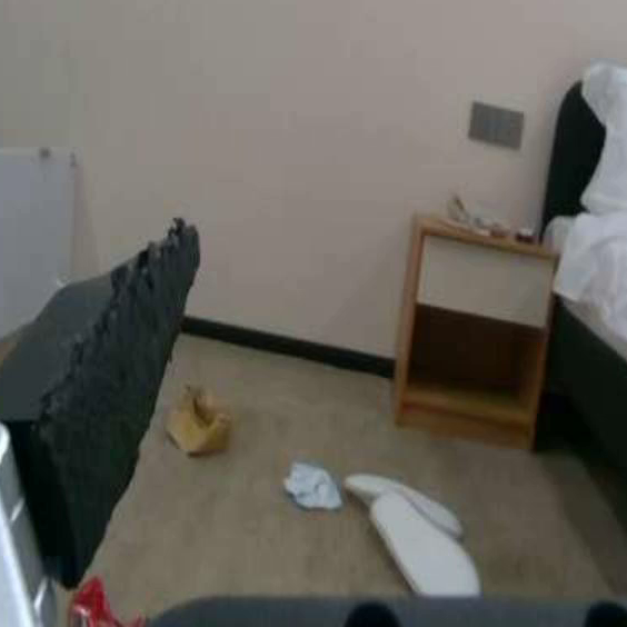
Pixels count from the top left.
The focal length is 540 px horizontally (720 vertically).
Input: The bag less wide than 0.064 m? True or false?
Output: false
